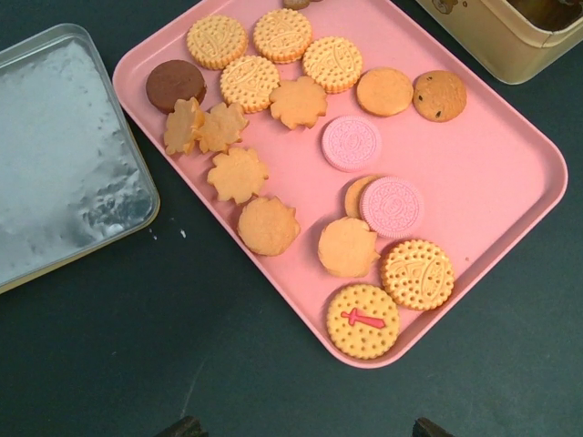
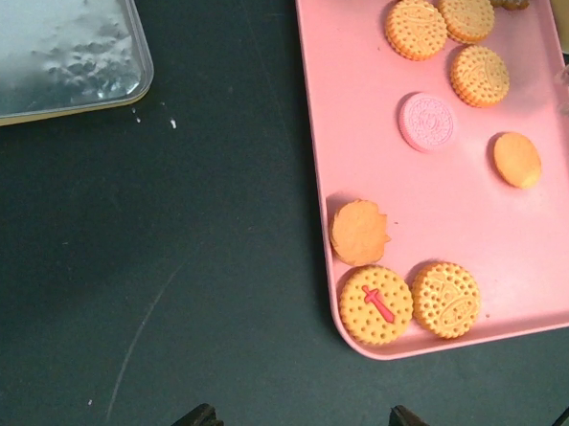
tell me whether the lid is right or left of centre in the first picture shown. left
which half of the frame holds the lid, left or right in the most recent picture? left
